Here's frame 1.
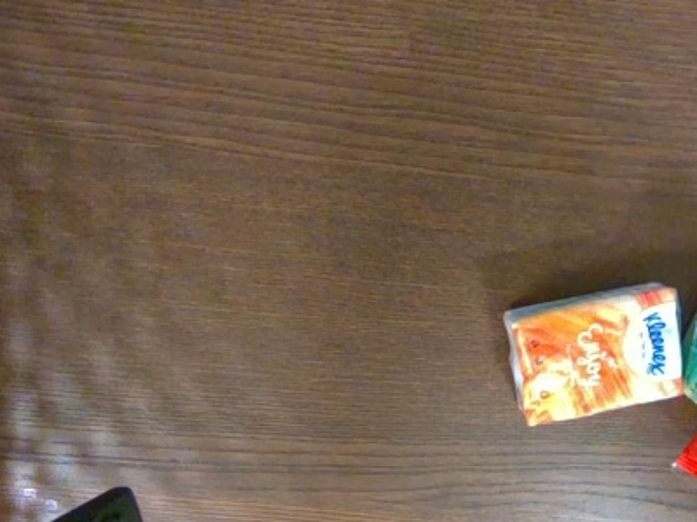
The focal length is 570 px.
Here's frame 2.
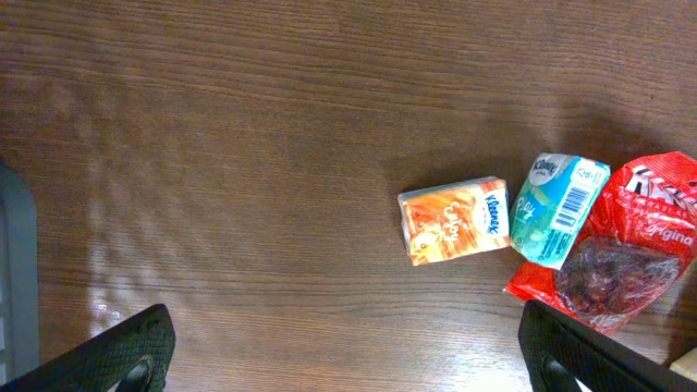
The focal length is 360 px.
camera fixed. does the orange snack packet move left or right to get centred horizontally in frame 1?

left

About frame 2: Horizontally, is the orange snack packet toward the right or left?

right

